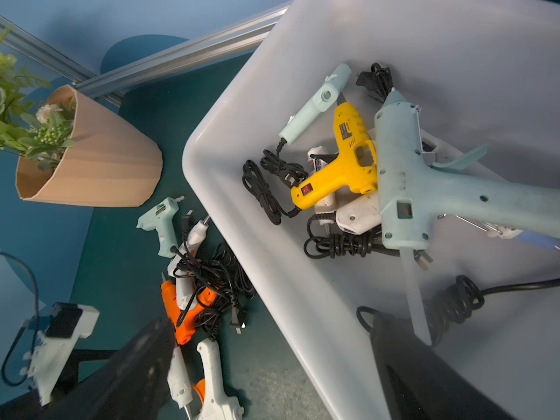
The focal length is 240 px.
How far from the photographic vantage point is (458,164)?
0.751 feet

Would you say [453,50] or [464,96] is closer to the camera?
[453,50]

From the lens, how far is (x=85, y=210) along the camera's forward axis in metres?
0.614

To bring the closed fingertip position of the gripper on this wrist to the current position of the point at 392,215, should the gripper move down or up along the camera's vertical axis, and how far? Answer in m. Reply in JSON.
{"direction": "up", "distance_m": 0.042}

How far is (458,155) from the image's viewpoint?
0.871ft

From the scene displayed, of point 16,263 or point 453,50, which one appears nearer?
point 453,50

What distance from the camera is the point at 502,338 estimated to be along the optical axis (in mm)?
235

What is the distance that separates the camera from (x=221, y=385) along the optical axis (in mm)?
346

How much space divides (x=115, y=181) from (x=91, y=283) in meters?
0.288

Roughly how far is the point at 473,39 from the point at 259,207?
27.5cm

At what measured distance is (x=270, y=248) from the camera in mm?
270

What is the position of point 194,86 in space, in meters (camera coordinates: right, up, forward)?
(-0.195, 0.262, 0.514)

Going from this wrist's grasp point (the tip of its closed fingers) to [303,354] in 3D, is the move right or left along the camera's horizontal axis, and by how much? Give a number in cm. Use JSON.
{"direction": "right", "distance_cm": 2.3}

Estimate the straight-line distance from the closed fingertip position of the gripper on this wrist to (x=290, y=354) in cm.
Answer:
26.4

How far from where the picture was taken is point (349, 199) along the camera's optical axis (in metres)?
0.303

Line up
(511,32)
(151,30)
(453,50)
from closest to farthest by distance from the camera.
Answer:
(511,32) < (453,50) < (151,30)

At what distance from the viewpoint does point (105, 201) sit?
1.431 feet

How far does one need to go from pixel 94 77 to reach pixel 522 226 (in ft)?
2.706

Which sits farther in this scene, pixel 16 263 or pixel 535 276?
pixel 16 263

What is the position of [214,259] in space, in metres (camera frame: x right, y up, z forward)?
(-0.103, -0.071, 0.364)

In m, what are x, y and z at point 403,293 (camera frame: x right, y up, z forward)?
(0.139, -0.088, 0.280)

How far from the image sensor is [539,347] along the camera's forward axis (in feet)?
0.639

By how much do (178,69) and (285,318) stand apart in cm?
50.1

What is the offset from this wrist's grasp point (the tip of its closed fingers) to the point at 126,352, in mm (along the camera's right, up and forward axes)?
(-46, 2, -20)

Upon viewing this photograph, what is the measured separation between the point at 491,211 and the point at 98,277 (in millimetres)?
699

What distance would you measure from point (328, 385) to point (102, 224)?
0.627 meters

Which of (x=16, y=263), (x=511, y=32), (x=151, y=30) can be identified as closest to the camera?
(x=511, y=32)
